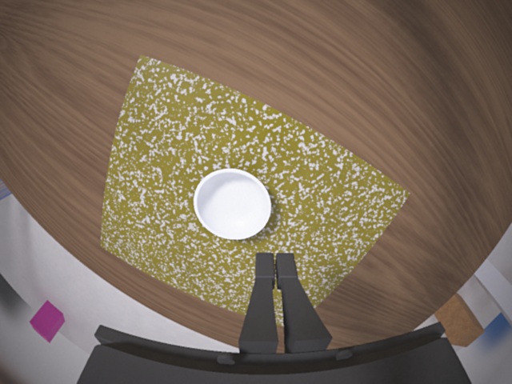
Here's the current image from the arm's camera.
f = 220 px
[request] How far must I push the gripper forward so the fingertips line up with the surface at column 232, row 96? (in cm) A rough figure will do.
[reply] about 14 cm
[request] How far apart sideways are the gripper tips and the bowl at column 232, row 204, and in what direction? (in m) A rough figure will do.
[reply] left: 0.04 m
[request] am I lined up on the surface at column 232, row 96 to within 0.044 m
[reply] no
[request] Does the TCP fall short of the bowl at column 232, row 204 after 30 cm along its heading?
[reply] no
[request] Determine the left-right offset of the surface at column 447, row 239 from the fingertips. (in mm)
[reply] right: 296 mm
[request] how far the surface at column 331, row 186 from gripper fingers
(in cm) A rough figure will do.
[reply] about 15 cm
